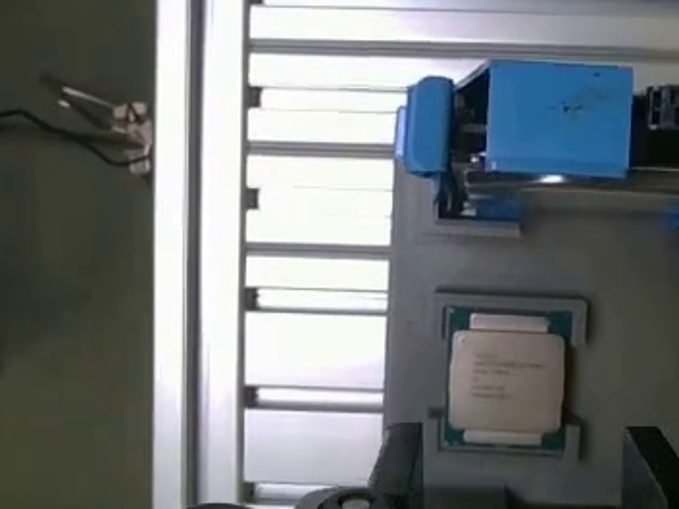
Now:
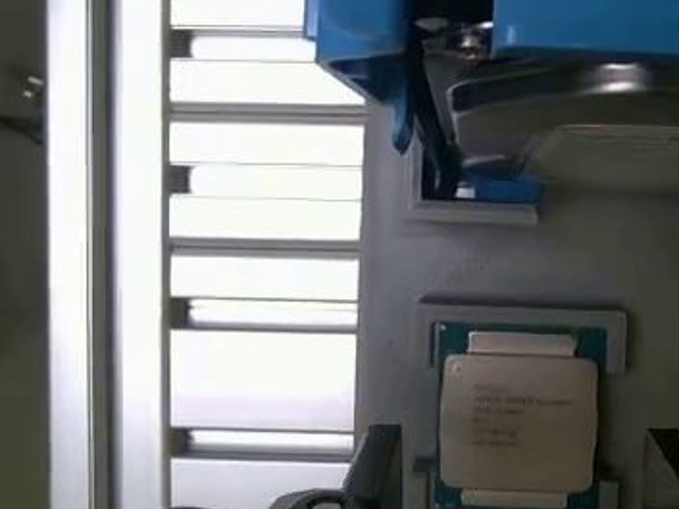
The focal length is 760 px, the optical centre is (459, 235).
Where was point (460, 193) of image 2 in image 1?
[465, 212]
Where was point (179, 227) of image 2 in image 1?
[252, 235]
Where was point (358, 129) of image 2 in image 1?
[389, 162]
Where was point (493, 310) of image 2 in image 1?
[489, 298]
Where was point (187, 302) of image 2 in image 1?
[255, 291]
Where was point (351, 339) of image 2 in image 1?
[382, 319]
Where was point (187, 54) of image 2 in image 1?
[259, 105]
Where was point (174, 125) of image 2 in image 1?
[250, 158]
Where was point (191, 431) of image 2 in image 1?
[259, 389]
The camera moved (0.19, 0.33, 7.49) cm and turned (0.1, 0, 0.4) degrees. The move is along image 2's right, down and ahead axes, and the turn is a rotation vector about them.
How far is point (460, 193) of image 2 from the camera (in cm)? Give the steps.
Match in image 1: (465, 212)
Lens distortion: small
With the camera's turn undone = (465, 212) rotated by (-0.1, 0, -0.4) degrees = (465, 213)
Parallax in y = 213 - 193 = 20 px
Pixels from centre = 213 - 235 = -22 px
Depth = (focal length * move down - pixels from centre * move ahead) / parallax = (760 * 0.33 - (-22) * 7.49) / 20 = (250.8 - (-164.78)) / 20 = 415.58 / 20 = 20.8 cm
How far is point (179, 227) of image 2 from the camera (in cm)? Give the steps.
Match in image 1: (252, 235)
Lens distortion: small
With the camera's turn undone = (252, 235) rotated by (-0.1, 0, -0.4) degrees = (252, 238)
Parallax in x = 252 - 179 = 73 px
Pixels from centre = 252 - 459 = -207 px
Depth = (focal length * move right - pixels from centre * move ahead) / parallax = (760 * 0.19 - (-207) * 7.49) / 73 = (144.4 - (-1550.43)) / 73 = 1694.83 / 73 = 23.2 cm
